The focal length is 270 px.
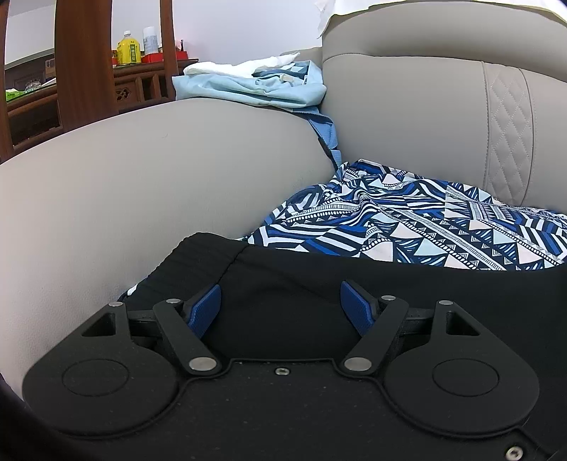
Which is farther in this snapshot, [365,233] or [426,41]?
[426,41]

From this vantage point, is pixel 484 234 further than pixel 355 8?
No

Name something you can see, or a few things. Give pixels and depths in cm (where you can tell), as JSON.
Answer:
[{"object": "backrest", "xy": [408, 106], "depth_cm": 39.1}, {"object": "black pants", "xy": [390, 291]}, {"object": "grey sofa armrest", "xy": [160, 170], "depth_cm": 25.7}]

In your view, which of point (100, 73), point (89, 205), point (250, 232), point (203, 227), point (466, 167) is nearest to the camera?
point (89, 205)

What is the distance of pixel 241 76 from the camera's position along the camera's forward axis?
1.502 ft

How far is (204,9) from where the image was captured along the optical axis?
0.88 metres

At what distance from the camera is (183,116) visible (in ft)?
1.09

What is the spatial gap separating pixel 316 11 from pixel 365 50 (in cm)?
42.0

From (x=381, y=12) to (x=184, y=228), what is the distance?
534 mm

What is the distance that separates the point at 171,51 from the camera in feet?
1.65

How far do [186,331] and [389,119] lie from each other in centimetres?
46.2

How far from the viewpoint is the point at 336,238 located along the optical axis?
0.827 ft

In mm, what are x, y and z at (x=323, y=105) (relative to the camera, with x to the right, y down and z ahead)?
(85, -238, 491)

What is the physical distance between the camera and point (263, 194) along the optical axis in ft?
1.09

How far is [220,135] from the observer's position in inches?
13.06

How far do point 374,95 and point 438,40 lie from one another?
181mm

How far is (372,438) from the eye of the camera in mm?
35

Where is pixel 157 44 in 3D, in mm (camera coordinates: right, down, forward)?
(-582, -838, 932)
